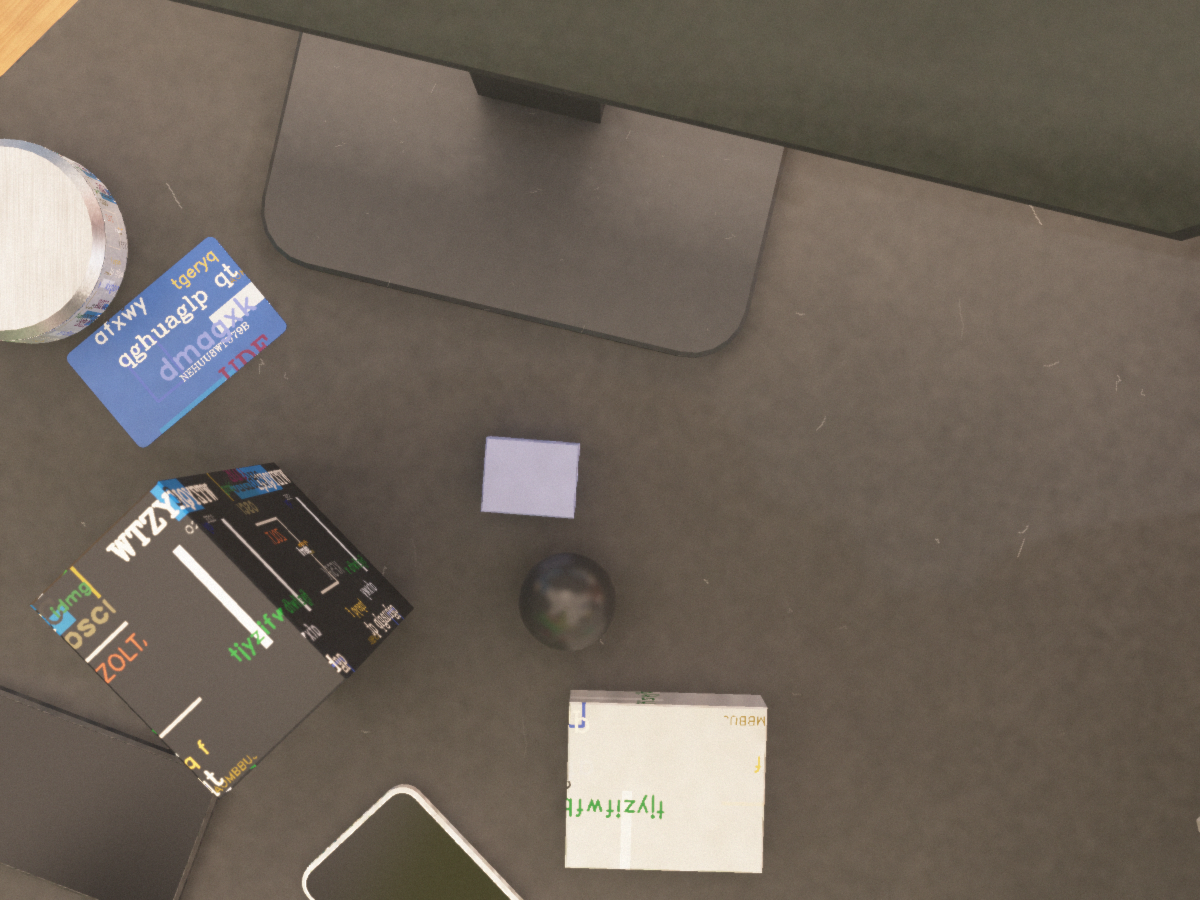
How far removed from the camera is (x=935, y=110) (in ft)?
1.333

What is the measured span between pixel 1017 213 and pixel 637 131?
173mm

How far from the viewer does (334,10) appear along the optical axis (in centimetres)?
45.7

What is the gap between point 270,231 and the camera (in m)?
0.588

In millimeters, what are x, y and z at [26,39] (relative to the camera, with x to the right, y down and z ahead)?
(-623, -446, 1458)

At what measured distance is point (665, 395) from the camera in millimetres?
600

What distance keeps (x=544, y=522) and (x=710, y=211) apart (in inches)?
6.14

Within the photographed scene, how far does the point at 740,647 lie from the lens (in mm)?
604

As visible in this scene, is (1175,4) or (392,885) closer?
(1175,4)

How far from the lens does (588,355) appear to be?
60.0 cm

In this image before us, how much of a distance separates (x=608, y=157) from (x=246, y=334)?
179 millimetres

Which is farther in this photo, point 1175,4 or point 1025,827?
point 1025,827

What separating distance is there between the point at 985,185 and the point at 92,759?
44.8 cm

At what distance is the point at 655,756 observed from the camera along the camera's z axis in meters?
0.578

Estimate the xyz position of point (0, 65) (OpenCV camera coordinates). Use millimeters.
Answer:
(-652, -418, 1459)

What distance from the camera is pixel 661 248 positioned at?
588 millimetres

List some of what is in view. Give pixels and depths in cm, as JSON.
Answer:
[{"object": "box", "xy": [223, 614], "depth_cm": 44.4}, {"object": "card", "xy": [176, 342], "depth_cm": 59.9}]
